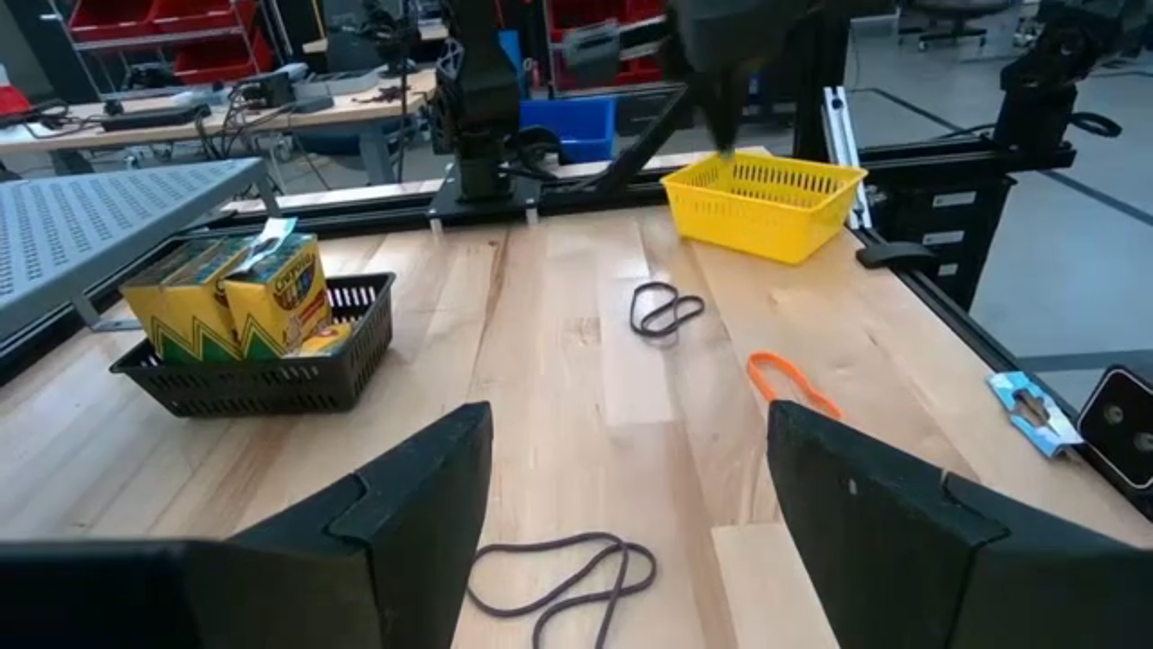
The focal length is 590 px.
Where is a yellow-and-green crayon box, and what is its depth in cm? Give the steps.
Pixel: (278, 289)
Edge pixels: (268, 255), (293, 349)
Span in pixels = √((293 - 268)² + (349 - 255)²) = 97 px
Actual span ≈ 6.1 cm
Depth = focal length × actual span / span in pixels = 590 × 6.1 / 97 = 37.1 cm
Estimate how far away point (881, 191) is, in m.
0.63
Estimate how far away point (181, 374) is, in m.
0.37
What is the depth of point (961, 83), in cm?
356.9
